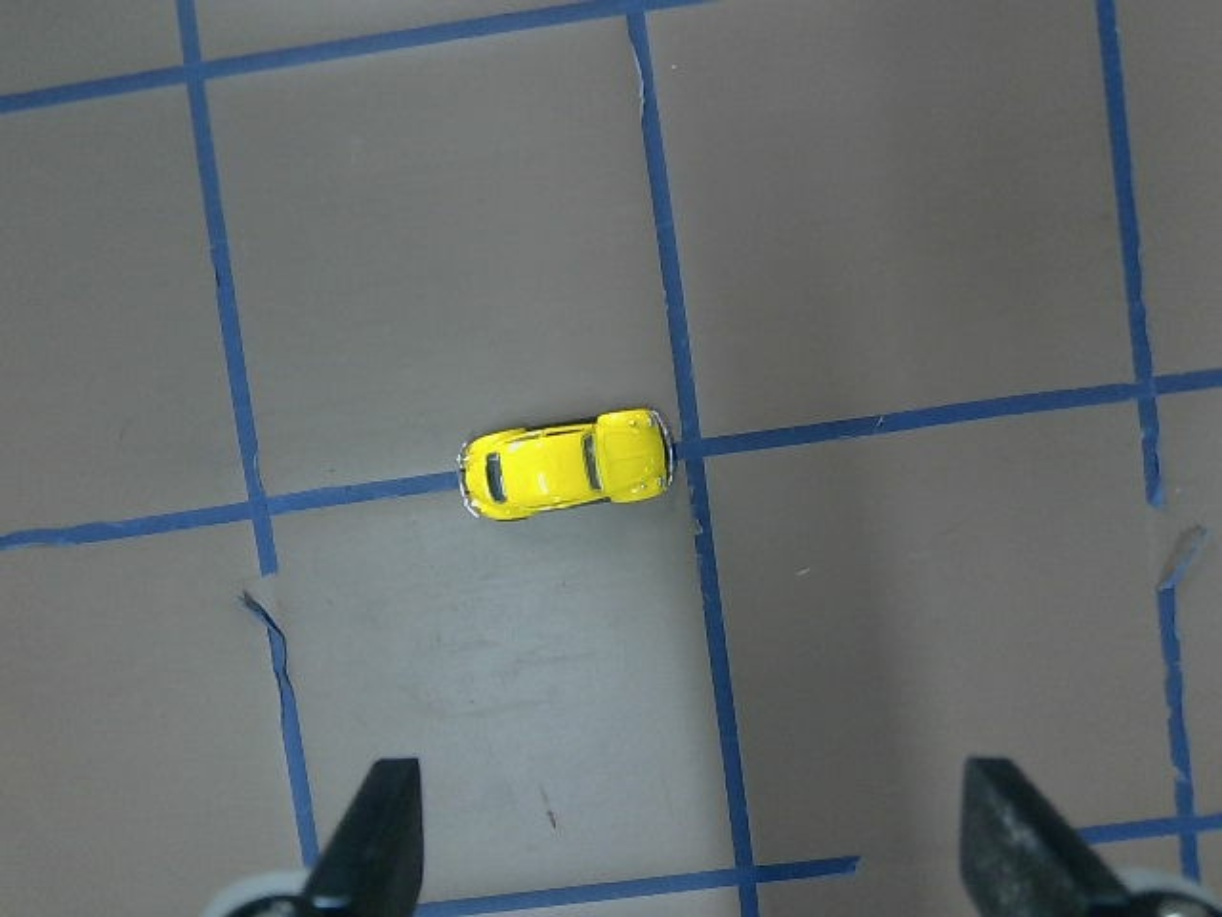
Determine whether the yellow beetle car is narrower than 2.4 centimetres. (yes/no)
No
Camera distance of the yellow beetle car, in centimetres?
44.4 centimetres
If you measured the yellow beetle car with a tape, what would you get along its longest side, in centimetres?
11.2 centimetres
